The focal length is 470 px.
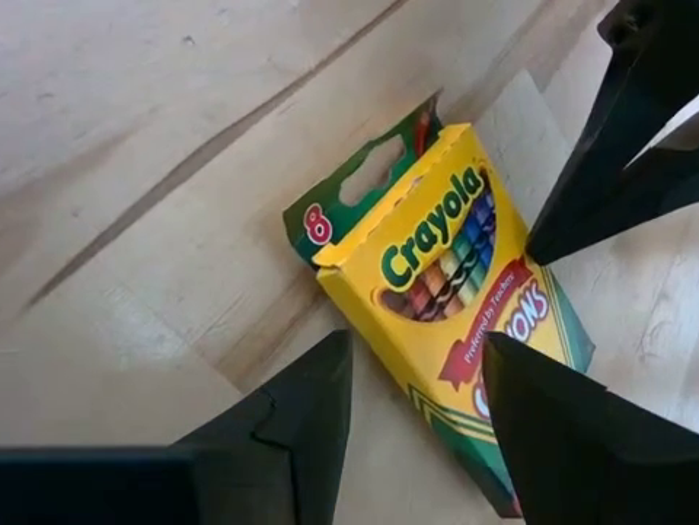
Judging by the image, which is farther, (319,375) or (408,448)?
(408,448)

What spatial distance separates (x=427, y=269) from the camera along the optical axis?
126 mm

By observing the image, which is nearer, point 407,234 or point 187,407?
point 187,407

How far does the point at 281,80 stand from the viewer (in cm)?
12.0

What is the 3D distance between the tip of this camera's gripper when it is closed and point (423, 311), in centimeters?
1.6

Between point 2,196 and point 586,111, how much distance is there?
0.670 ft

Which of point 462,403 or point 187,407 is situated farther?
point 462,403

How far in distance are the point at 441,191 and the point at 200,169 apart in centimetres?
6.5

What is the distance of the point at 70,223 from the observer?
0.305 feet

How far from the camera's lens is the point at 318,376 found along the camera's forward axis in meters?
0.080

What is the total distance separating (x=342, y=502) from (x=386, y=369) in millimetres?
35

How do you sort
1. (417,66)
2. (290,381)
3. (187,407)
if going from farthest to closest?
1. (417,66)
2. (187,407)
3. (290,381)

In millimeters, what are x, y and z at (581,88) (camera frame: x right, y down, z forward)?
(100, -75, 196)

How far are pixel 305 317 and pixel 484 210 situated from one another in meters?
0.065

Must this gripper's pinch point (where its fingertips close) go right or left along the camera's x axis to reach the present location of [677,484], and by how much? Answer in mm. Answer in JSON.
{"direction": "right", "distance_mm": 17}

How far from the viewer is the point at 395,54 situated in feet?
0.463

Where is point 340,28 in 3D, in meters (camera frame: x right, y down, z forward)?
(-0.002, -0.065, 0.131)

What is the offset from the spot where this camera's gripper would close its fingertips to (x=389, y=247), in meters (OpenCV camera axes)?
(-0.006, -0.024, 0.011)

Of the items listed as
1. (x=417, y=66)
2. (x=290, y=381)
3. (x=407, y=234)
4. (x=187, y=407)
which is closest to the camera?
(x=290, y=381)

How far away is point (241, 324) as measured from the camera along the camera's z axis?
109 millimetres

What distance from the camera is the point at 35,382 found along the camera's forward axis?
0.088m

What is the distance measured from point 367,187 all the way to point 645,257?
0.523 ft

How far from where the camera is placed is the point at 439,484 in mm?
136

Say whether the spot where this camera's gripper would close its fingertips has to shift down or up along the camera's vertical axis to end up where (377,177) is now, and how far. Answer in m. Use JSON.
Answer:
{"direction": "up", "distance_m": 0.044}

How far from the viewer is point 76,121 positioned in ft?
0.311

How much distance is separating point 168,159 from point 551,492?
9.7 centimetres

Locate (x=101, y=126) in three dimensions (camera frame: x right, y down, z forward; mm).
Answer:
(-50, -27, 97)
